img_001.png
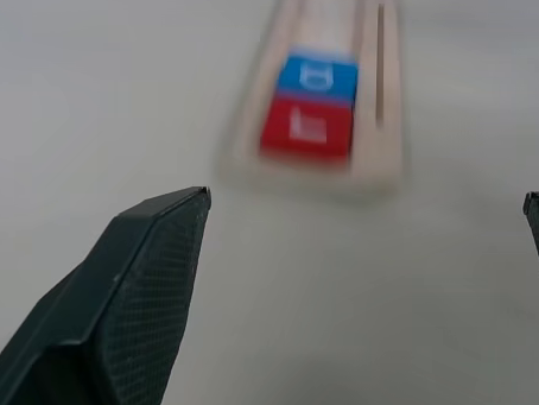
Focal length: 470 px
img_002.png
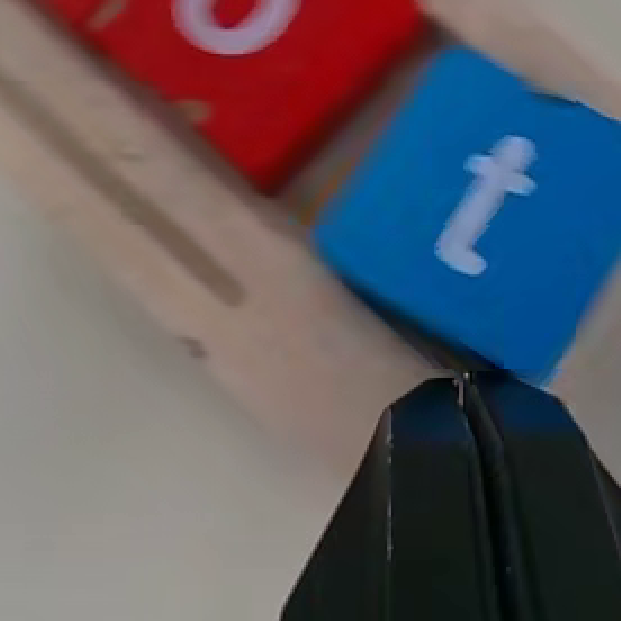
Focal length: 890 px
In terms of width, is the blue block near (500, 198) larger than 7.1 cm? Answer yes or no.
no
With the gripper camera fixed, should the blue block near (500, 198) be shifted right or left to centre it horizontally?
left
